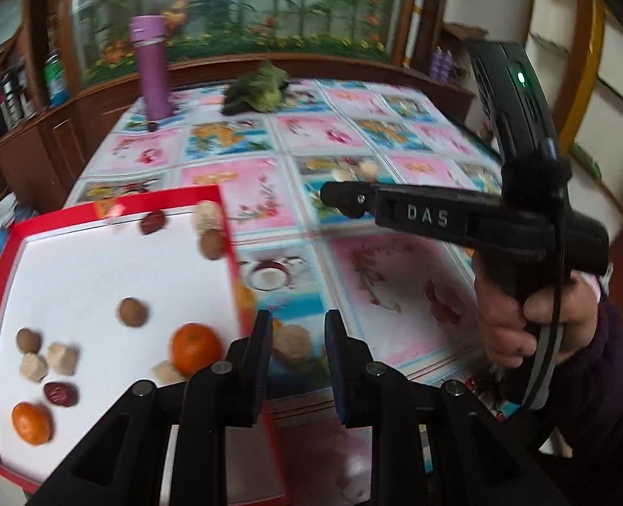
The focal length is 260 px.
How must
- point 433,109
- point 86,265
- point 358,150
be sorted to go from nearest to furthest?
point 86,265, point 358,150, point 433,109

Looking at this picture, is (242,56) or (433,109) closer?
(433,109)

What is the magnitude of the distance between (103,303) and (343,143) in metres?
0.367

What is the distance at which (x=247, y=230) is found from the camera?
24.0cm

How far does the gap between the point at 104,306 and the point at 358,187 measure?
0.208 metres

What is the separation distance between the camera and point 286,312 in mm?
191

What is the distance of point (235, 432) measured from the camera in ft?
0.417

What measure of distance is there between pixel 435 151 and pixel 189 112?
0.468m

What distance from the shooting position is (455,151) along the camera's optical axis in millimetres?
439

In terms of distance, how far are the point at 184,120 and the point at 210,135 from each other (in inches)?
4.00

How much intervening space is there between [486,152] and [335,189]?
21.32 inches

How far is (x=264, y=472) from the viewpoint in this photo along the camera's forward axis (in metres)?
0.113

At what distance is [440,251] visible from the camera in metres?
0.254

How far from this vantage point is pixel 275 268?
216 millimetres

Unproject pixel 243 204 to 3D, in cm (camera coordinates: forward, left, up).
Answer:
(26.2, 7.0, 5.0)

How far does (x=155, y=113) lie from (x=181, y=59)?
887mm

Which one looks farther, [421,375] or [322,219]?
[322,219]

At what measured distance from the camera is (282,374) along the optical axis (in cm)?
16.1

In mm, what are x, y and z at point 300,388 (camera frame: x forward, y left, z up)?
(156, 6, -88)

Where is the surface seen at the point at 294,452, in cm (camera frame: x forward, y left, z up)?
(12.7, 0.8, -12.2)

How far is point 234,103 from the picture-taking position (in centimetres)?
38.8

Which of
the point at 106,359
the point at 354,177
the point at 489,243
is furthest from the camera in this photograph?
the point at 354,177

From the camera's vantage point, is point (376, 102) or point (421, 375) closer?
point (421, 375)
